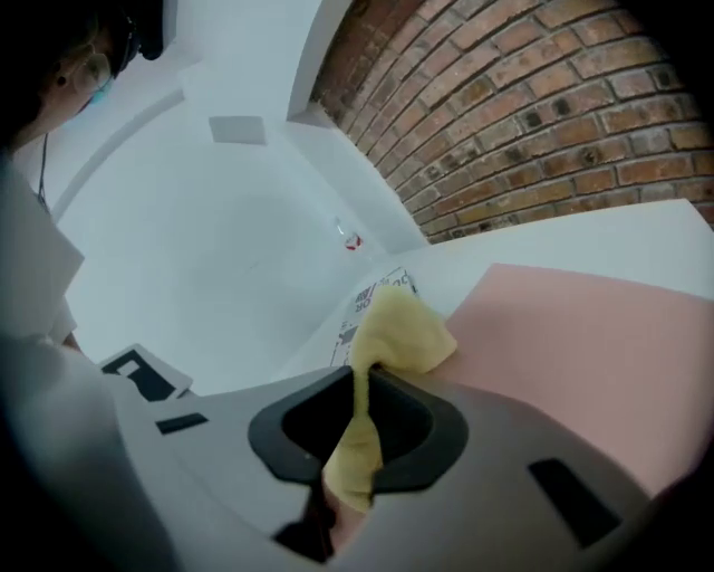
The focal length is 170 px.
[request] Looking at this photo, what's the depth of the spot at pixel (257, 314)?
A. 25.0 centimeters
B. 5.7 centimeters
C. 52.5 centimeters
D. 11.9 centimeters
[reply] C. 52.5 centimeters
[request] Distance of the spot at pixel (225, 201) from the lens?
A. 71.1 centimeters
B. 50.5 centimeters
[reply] B. 50.5 centimeters
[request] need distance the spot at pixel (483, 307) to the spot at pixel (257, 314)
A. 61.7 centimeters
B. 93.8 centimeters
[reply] A. 61.7 centimeters
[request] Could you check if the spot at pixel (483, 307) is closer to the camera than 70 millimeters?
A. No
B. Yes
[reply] A. No
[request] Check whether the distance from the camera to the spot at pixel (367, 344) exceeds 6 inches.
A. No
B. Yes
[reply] A. No
